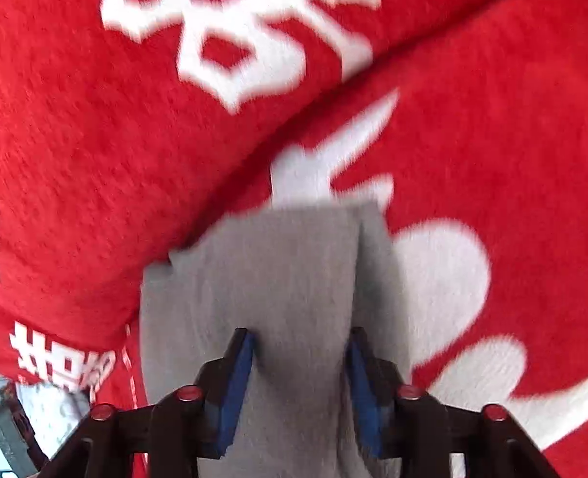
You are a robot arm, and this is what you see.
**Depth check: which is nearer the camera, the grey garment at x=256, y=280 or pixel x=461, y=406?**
Pixel x=461, y=406.

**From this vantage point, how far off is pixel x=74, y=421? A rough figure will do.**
56 centimeters.

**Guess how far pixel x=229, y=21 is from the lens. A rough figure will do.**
13 centimeters.

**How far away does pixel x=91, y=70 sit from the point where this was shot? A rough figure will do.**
13 centimeters.

